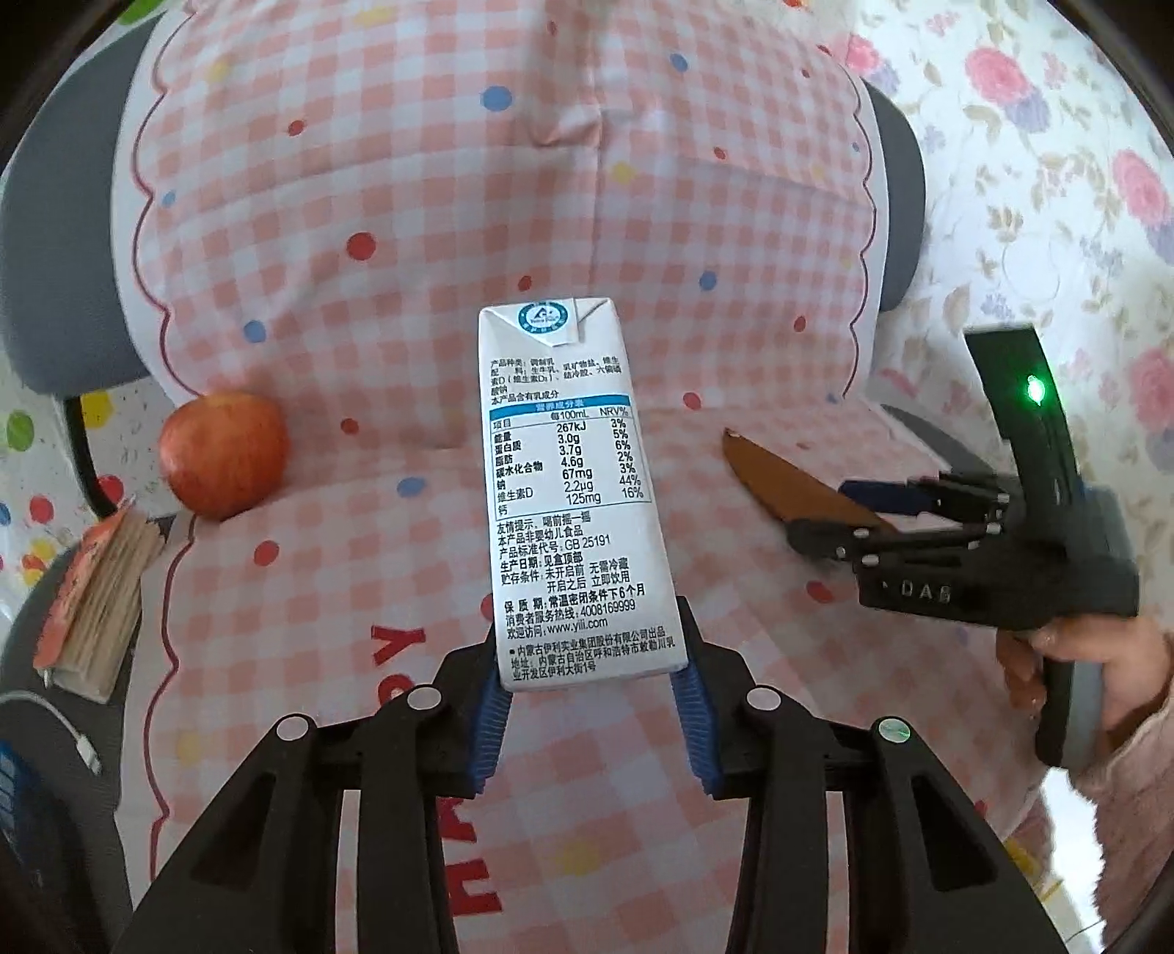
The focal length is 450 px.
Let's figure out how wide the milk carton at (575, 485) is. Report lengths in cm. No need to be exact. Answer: 4 cm
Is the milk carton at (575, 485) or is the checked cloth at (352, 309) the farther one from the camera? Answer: the checked cloth
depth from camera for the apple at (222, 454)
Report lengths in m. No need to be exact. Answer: 0.18 m
